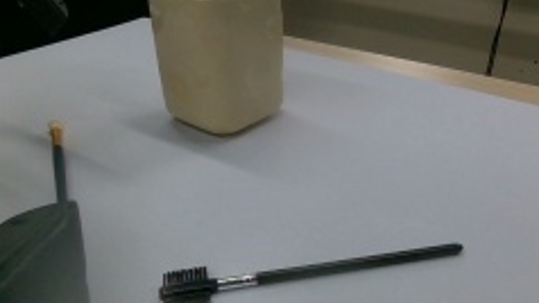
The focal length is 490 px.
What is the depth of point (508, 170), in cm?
33.8
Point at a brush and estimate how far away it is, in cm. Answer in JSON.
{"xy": [186, 292], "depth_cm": 24.6}
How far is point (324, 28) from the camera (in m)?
1.702
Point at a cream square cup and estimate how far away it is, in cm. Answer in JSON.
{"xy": [214, 10], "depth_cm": 33.8}
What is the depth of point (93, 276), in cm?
26.4
